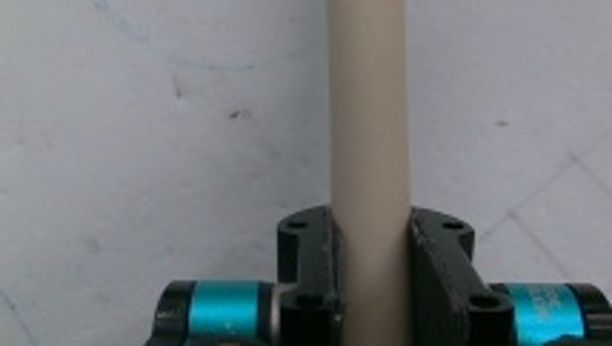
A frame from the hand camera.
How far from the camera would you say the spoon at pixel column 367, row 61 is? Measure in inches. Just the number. 4.2
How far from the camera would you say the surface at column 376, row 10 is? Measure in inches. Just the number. 4.2
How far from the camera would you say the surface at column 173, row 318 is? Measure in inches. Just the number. 3.2
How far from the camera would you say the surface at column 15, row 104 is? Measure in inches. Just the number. 5.3
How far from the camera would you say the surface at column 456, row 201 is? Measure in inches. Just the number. 5.0
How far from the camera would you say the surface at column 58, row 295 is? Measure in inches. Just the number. 4.6
